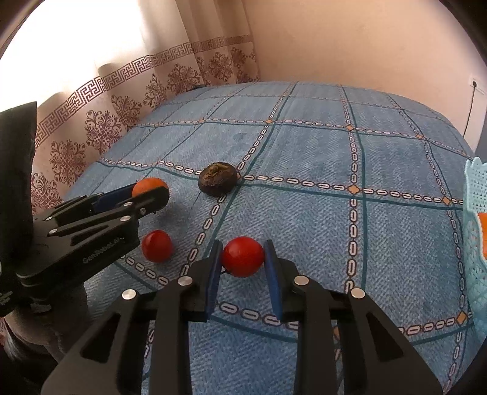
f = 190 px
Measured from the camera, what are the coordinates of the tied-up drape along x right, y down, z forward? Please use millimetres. (-205, -535, 455)
